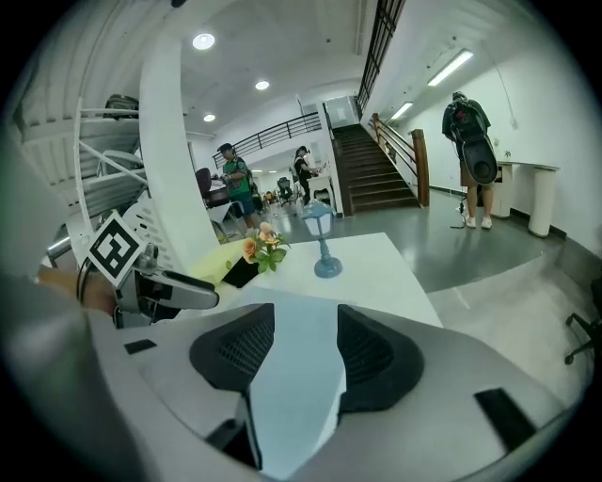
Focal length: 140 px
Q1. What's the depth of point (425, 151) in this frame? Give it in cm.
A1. about 161.4 cm

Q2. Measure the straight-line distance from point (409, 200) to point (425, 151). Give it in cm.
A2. about 87.1 cm

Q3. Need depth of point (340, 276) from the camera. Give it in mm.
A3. about 337 mm

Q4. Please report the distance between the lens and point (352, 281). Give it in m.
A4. about 0.310 m

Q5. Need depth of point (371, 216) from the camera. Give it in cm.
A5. about 213.2 cm

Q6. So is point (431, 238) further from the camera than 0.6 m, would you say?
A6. yes

